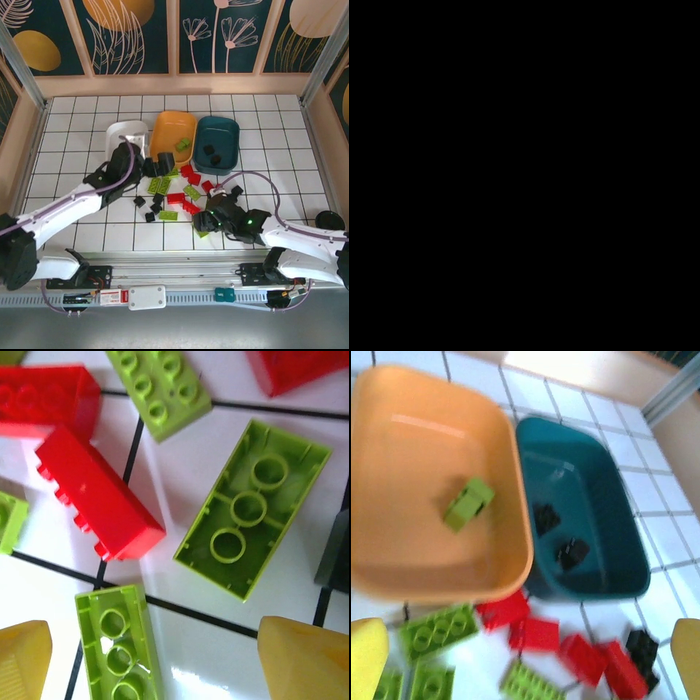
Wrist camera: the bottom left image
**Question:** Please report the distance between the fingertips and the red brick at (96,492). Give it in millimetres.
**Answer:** 59 mm.

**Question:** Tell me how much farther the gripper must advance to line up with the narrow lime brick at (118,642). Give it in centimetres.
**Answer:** 3.0 cm.

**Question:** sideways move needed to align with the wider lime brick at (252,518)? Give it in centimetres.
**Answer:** 4.0 cm right.

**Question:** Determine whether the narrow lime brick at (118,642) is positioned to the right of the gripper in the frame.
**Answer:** Nope.

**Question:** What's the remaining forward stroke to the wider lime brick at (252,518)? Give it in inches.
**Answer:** 1.4 in.

